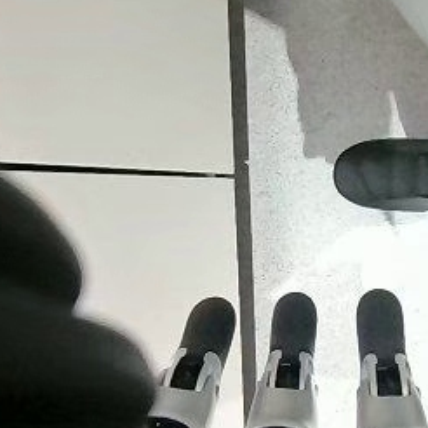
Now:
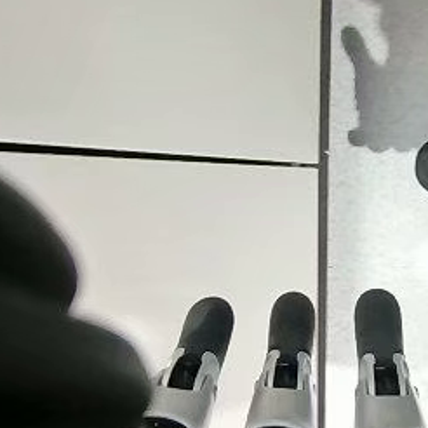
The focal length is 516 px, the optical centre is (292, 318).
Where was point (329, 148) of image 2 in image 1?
[249, 158]
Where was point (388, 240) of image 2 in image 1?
[312, 249]
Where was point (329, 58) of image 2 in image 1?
[245, 68]
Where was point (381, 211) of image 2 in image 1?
[304, 219]
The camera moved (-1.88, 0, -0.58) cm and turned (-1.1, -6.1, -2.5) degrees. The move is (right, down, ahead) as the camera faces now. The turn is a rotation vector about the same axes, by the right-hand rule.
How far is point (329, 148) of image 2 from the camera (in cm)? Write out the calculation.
Same point in image 1: (249, 158)
Lens distortion: small
Corrected for the turn = (249, 158) rotated by (1.1, 6.1, 2.5) degrees = (311, 147)
Shift in x = 311 - 329 = -18 px
Pixels from centre = 311 - 292 = 19 px
Depth = (focal length × move right - pixels from centre × move ahead) / shift = (516 × (-1.88) - 19 × (-0.58)) / (-18) = (-970.08 - (-11.02)) / (-18) = -959.06 / (-18) = 53.3 cm
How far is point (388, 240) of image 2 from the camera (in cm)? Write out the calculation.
Same point in image 1: (312, 249)
Lens distortion: small
Corrected for the turn = (312, 249) rotated by (1.1, 6.1, 2.5) degrees = (371, 240)
Shift in x = 371 - 388 = -17 px
Pixels from centre = 371 - 292 = 79 px
Depth = (focal length × move right - pixels from centre × move ahead) / shift = (516 × (-1.88) - 79 × (-0.58)) / (-17) = (-970.08 - (-45.82)) / (-17) = -924.26 / (-17) = 54.4 cm
